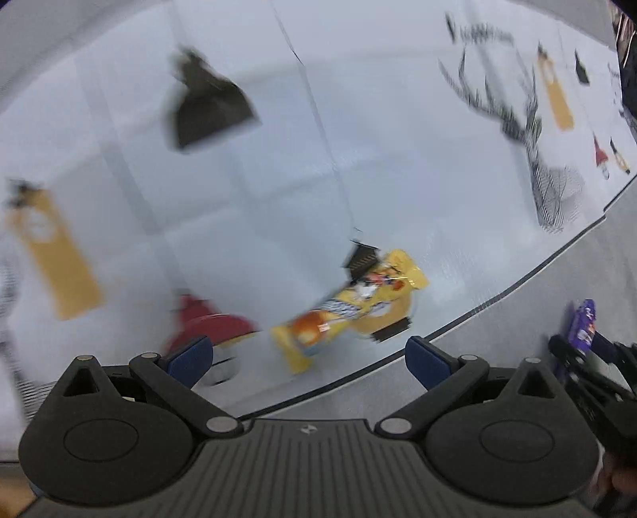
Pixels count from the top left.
What's the camera's distance to the spot at pixel x=178, y=327, in centimetres?
20.0 centimeters.
depth check: the spot at pixel x=231, y=368 beyond the spot at pixel x=224, y=72? (yes/no)
Yes.
How much distance separates the camera from the spot at pixel x=107, y=310, in centimetres?
19.0 centimeters.
If I'm looking through this camera, how far away is the spot at pixel x=103, y=218, in centimetres?
16.9 centimeters.
Work out how far the spot at pixel x=264, y=69 is from the camera's viewpoint. Give it in centimetres.
15.8 centimeters.
The spot at pixel x=529, y=338 — depth, in centimetres?
20.5 centimeters.
